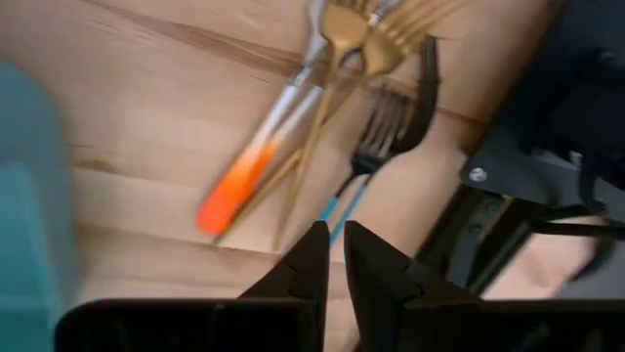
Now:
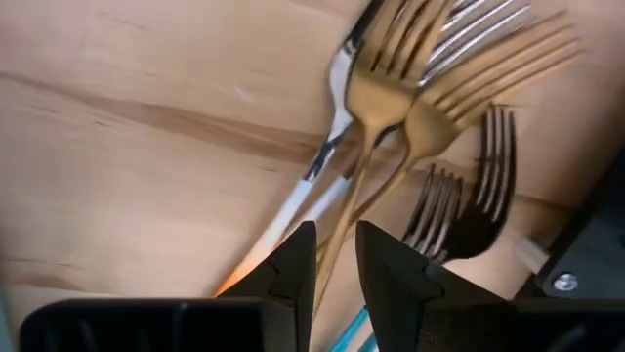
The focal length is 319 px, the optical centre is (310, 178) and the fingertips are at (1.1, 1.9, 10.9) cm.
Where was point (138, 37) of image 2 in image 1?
out of view
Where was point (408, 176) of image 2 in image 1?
[364, 90]
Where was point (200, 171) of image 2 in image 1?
[212, 79]
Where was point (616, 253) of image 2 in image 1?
[513, 153]
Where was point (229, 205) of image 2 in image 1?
[233, 107]
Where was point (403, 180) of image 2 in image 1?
[361, 93]
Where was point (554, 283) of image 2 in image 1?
[469, 174]
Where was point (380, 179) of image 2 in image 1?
[344, 91]
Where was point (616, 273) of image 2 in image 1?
[513, 168]
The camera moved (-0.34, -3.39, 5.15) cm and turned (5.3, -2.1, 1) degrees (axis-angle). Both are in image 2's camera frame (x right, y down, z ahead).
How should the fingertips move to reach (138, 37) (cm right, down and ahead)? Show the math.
Match in image 1: out of view, so can't triangulate
Estimated depth: about 10.3 cm
Right of the camera = (x - centre x) * depth / focal length = (138 - 310) * 10.3 / 319 = -5.6 cm
Down from the camera = (y - centre y) * depth / focal length = (37 - 178) * 10.3 / 319 = -4.6 cm
Offset = (right, down, depth) - fingertips = (-5.6, -4.6, 10.3) - (1.1, 1.9, 10.9) = (-6.7, -6.5, -0.6) cm
Is that point where the fingertips would close? no
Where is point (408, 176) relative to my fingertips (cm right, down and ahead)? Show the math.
Match in image 1: (364, 90)
Lens distortion: small
With the camera's turn undone = (364, 90) rotated by (-5.3, 2.1, -1) degrees = (374, 120)
Shift in y = 120 - 176 = -56 px
Pixels from centre = 120 - 178 = -58 px
Depth = (focal length * move down - pixels from centre * move ahead) / shift = (319 * (-3.39) - (-58) * 5.15) / (-56) = (-1081.41 - (-298.7)) / (-56) = -782.71 / (-56) = 14.0 cm
Right of the camera = (x - centre x) * depth / focal length = (408 - 310) * 14.0 / 319 = 4.3 cm
Down from the camera = (y - centre y) * depth / focal length = (176 - 178) * 14.0 / 319 = -0.1 cm
Offset = (right, down, depth) - fingertips = (4.3, -0.1, 14.0) - (1.1, 1.9, 10.9) = (3.2, -2.0, 3.1) cm
Is that point where the fingertips would close? no
